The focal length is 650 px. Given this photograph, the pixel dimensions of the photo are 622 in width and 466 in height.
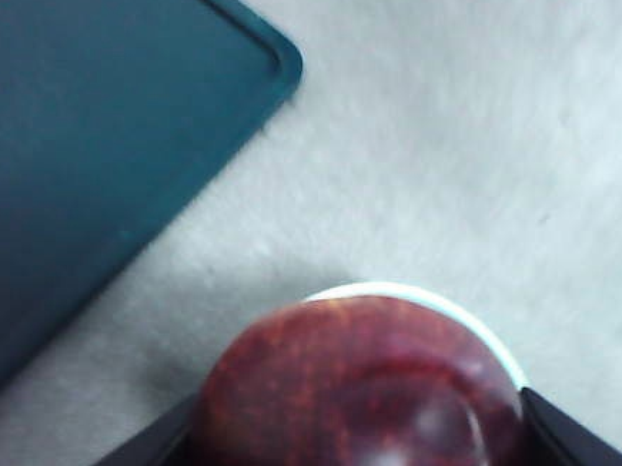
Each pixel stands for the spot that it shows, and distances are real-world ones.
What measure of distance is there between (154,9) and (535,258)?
0.783 ft

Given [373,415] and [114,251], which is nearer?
[373,415]

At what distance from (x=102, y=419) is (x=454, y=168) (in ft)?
0.700

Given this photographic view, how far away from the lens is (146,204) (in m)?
0.302

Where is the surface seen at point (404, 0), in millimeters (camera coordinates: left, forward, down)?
(-57, 394, -140)

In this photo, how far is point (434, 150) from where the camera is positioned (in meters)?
0.353

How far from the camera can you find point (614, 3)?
1.425 ft

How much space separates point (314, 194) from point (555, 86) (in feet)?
0.581

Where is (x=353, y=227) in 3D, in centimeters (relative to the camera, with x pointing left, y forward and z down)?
(-2.1, 32.3, -0.3)

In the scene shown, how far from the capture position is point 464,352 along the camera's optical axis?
0.105 m

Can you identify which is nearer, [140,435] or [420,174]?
[140,435]

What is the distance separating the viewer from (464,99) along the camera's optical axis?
0.372m

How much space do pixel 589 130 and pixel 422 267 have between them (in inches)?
5.92

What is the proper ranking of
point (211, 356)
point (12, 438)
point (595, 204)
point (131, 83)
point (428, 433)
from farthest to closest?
point (595, 204) → point (131, 83) → point (211, 356) → point (12, 438) → point (428, 433)

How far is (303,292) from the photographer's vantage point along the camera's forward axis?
0.304 metres

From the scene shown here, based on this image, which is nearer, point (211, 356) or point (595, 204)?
point (211, 356)

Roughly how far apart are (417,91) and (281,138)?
3.46 inches

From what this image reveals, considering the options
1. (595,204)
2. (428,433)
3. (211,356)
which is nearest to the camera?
(428,433)

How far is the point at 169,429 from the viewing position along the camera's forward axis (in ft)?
0.350

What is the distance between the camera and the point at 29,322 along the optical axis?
0.272 metres

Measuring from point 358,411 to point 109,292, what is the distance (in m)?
0.212

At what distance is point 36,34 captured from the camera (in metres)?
0.329

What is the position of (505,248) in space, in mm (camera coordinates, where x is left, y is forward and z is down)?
(-103, 337, 8)
